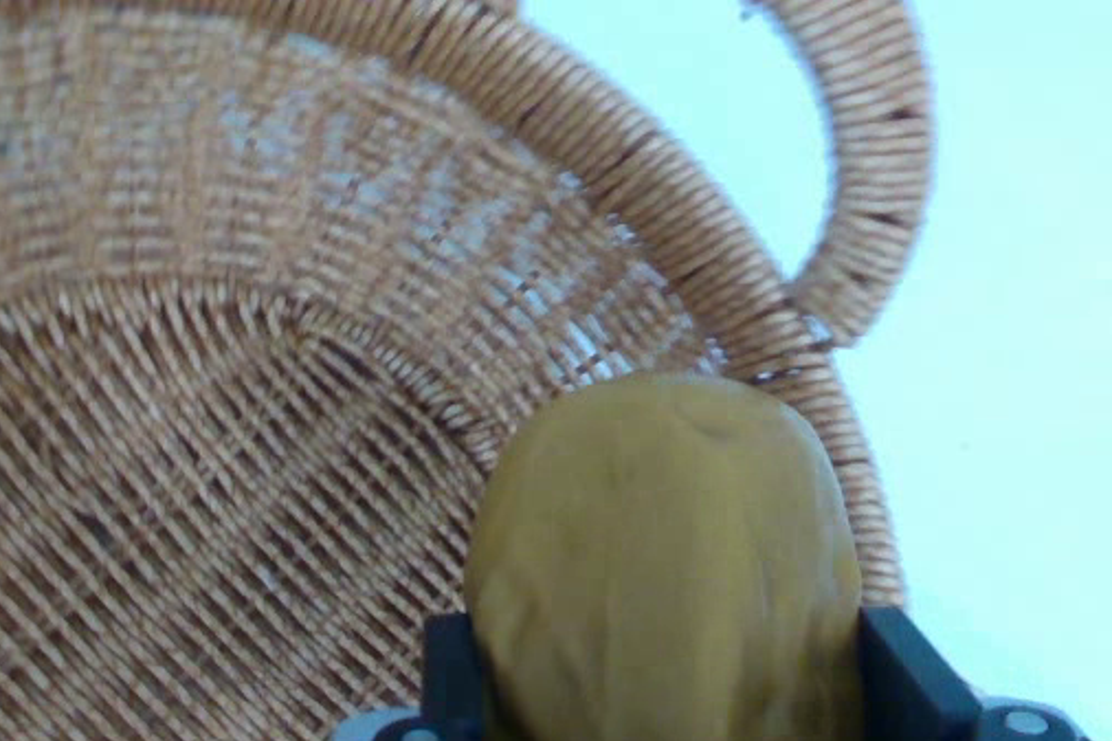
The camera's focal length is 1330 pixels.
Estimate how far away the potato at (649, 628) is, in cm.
17.8
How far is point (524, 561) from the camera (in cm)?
17.7
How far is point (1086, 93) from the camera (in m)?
0.398
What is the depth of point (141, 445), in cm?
29.7
